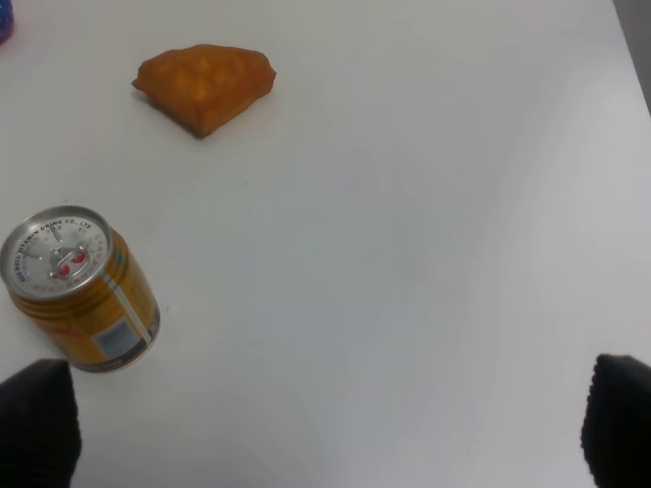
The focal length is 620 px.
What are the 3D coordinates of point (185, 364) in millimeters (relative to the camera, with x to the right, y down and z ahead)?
(-79, 67, 346)

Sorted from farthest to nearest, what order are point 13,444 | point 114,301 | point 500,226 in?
point 500,226, point 114,301, point 13,444

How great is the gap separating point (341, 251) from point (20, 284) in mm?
191

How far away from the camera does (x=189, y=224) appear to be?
0.414 meters

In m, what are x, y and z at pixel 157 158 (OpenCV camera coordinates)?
(-0.124, -0.063, 0.453)

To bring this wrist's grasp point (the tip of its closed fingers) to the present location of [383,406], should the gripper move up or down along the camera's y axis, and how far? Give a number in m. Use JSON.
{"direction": "down", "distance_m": 0.056}

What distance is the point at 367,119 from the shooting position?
0.477m

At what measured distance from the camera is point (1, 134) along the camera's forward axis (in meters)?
0.470

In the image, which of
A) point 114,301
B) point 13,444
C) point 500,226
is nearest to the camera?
point 13,444

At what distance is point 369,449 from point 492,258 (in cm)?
14.7

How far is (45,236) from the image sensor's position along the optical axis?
285mm

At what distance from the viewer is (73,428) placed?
4.56 inches

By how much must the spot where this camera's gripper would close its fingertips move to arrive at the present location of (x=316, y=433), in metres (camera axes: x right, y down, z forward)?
(-0.008, 0.068, 0.202)

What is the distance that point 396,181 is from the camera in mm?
436

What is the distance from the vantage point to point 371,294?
37.8cm

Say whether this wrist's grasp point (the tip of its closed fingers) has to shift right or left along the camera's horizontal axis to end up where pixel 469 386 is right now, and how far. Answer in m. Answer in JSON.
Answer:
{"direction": "right", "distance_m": 0.075}

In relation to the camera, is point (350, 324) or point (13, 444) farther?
point (350, 324)

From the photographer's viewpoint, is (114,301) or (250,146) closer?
(114,301)

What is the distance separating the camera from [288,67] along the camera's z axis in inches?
20.42

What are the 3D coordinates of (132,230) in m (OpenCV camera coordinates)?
(-0.128, -0.010, 0.409)

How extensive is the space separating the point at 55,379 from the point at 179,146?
37.2 cm

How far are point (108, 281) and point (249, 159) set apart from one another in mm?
191

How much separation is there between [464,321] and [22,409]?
0.297m

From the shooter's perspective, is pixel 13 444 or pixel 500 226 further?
pixel 500 226

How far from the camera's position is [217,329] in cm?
36.1

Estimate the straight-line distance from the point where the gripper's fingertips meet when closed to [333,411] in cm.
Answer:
21.7

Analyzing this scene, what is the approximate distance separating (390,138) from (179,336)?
0.214m
